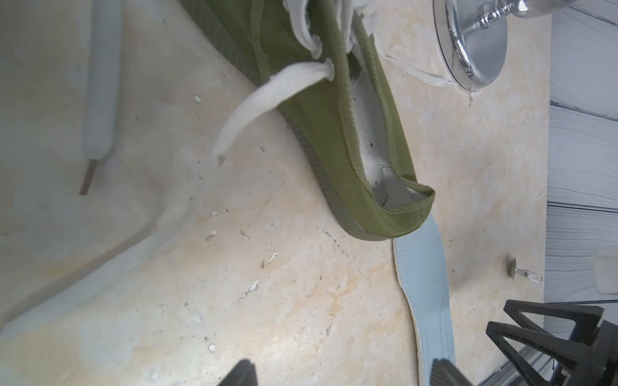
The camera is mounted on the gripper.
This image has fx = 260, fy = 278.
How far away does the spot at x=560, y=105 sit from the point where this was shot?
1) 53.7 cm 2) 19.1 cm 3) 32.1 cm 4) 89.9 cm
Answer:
1
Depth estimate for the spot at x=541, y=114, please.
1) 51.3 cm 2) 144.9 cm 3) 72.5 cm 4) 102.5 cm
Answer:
1
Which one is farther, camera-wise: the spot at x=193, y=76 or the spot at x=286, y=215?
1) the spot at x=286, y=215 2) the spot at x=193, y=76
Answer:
1
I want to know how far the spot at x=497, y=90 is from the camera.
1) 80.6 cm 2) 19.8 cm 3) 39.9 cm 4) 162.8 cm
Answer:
3
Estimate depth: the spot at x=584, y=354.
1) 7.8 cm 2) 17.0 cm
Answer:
2
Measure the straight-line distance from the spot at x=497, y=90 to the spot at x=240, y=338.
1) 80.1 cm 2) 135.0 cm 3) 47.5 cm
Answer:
3
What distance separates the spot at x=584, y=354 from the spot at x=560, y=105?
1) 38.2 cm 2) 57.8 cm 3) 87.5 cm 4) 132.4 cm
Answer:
2
